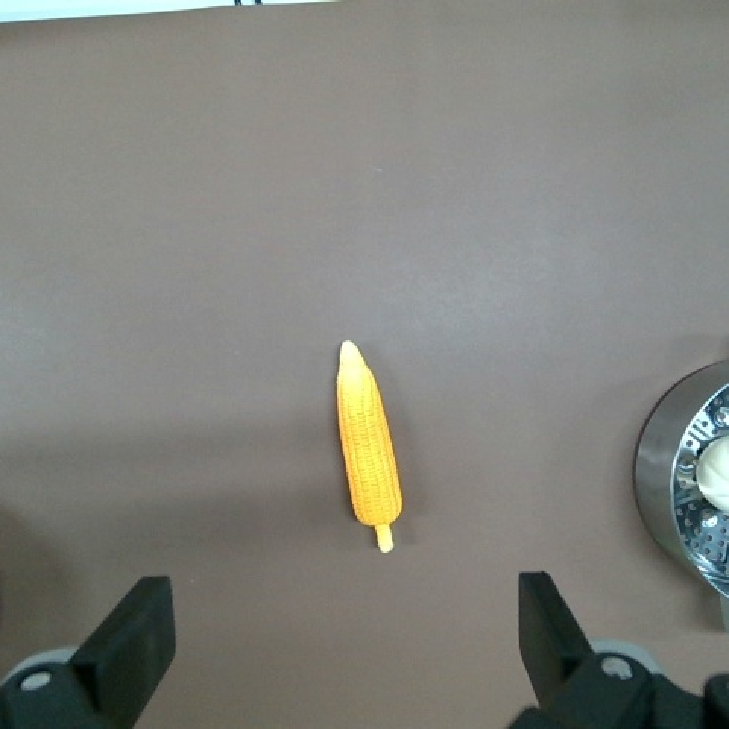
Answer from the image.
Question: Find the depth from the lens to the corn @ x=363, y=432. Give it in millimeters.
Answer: Looks like 552 mm.

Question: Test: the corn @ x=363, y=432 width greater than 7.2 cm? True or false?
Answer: False.

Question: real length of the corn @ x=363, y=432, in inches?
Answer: Maybe 8.3 in.

